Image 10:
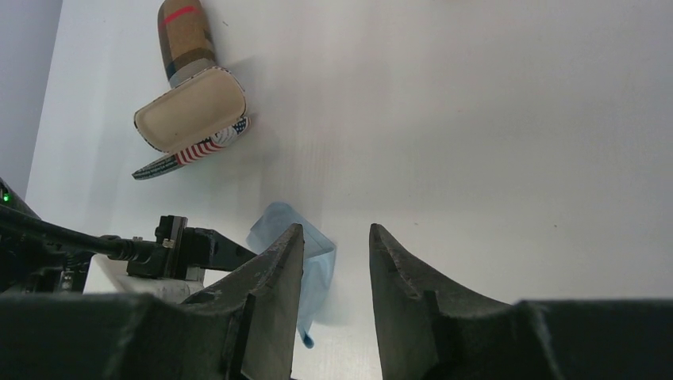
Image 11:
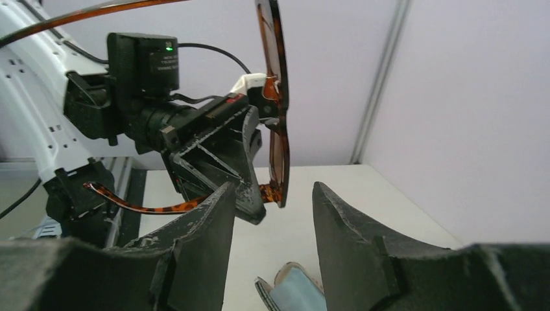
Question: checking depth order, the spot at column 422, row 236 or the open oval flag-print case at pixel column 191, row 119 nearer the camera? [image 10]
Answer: the spot at column 422, row 236

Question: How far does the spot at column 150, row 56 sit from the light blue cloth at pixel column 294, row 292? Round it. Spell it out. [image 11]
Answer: thirty-nine centimetres

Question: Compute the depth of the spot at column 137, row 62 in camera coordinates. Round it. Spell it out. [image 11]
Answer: twenty-six centimetres

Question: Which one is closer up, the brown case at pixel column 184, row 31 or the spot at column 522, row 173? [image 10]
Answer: the spot at column 522, row 173

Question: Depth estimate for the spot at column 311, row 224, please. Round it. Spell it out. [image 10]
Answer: thirty-two centimetres

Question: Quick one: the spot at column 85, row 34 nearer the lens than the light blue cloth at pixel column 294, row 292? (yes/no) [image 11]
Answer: no

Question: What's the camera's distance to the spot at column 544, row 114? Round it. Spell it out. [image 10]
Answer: twenty-four centimetres

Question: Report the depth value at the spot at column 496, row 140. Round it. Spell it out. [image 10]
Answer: twenty-five centimetres

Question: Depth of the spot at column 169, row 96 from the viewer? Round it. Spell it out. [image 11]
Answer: thirty centimetres

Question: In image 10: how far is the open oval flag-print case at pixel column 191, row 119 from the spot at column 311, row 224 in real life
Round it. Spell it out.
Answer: twenty centimetres

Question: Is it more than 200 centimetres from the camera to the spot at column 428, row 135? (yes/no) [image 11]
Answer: no

